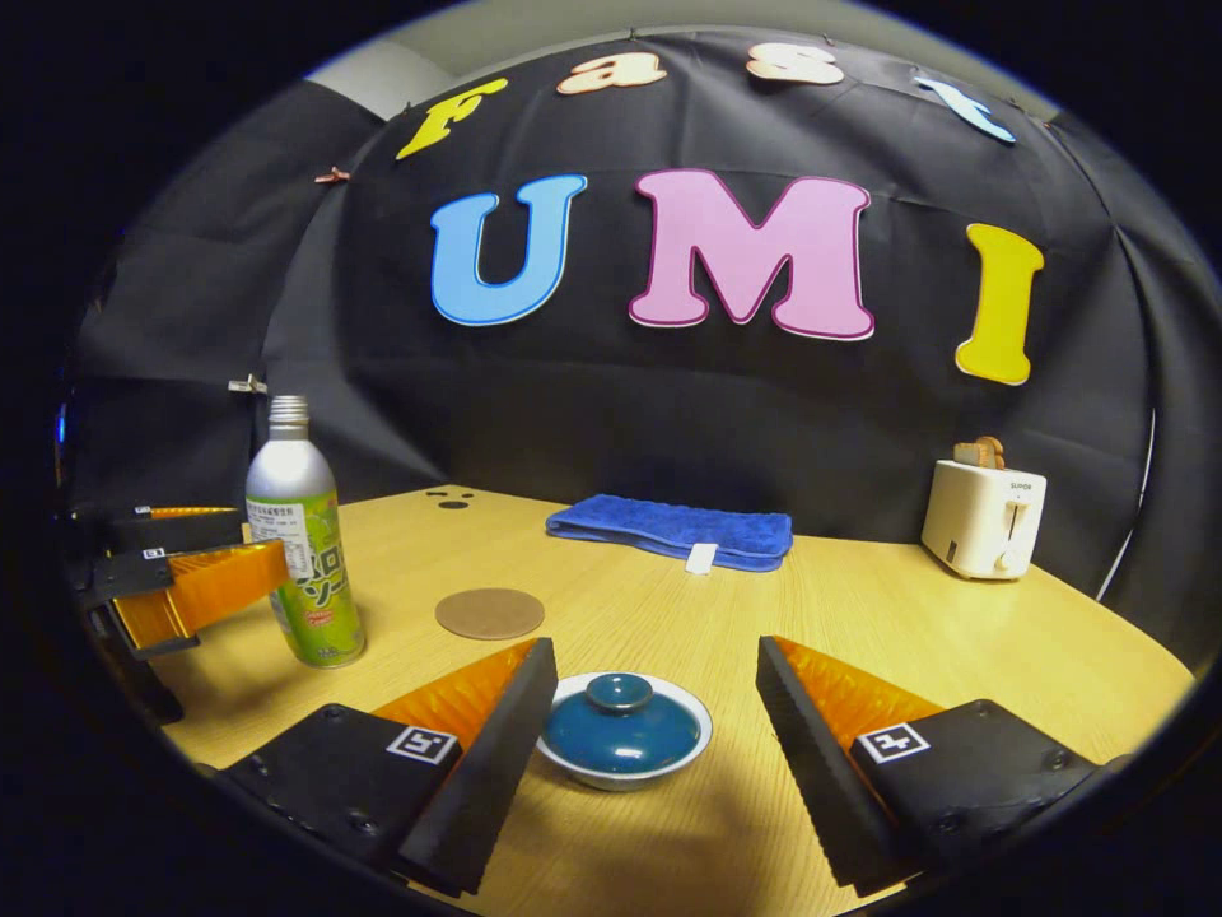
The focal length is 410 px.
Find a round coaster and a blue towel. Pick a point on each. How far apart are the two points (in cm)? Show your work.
Round coaster: pixel (481, 613), depth ≈ 32.2 cm
Blue towel: pixel (657, 526), depth ≈ 61.5 cm
Gap across the image ≈ 16.5 cm
Depth gap = 61.5 - 32.2 = 29.3 cm
Straight-line distance = sqrt(gap across the image^2 + depth gap^2) = sqrt(16.5^2 + 29.3^2) = 33.6 cm
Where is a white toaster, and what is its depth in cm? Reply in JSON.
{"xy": [985, 504], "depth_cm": 40.8}
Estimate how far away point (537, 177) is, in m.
0.54
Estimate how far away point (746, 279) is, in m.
0.55
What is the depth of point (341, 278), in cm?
63.8
